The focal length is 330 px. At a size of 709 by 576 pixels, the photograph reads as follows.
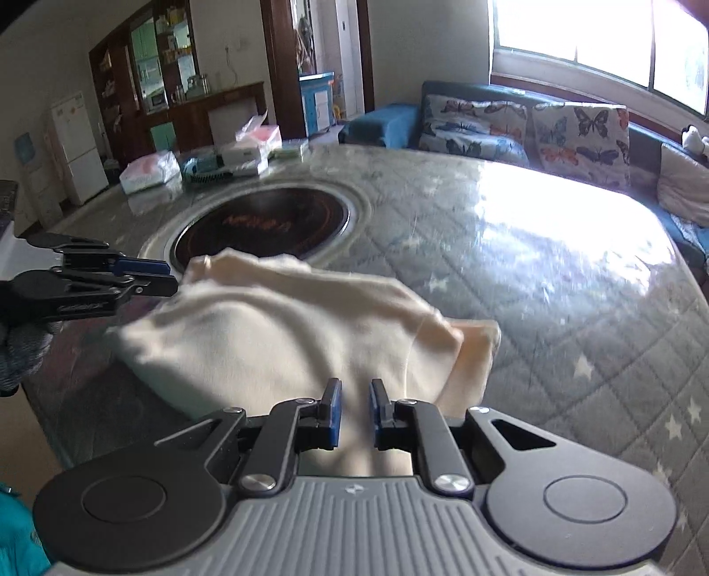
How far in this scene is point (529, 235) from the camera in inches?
13.33

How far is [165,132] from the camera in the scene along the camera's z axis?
9.553 ft

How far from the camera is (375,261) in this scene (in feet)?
1.037

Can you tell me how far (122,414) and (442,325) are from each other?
245 mm

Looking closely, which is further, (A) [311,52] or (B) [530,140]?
(A) [311,52]

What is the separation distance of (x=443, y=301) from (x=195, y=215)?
0.391 meters

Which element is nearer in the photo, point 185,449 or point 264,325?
point 185,449

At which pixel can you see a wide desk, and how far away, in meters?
(553, 275), 0.283 meters

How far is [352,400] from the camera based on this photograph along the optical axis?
0.549ft

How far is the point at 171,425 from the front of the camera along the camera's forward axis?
182 millimetres

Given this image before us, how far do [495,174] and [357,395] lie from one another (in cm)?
47.0

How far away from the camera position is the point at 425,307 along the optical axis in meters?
0.212

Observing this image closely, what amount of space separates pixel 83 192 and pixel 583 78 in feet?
17.302

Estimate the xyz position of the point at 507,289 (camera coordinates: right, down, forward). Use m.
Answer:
(0.136, -0.016, 0.272)

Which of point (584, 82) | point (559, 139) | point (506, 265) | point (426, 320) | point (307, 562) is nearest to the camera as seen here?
point (307, 562)

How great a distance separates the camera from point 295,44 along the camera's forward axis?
202.3cm

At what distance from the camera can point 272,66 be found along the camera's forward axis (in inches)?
79.07

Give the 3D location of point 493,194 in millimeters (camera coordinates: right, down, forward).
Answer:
(198, -161, 420)
